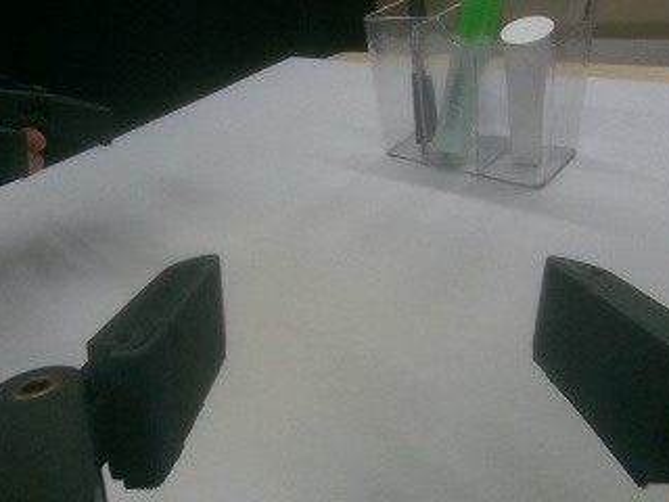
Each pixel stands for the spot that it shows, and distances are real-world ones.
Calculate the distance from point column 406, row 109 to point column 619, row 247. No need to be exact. 16 cm.
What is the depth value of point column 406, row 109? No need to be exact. 32 cm.
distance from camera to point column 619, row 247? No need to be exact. 23 cm.
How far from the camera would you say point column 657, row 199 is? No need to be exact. 25 cm.
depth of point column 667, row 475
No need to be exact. 7 cm.
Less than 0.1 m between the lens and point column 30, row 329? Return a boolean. False
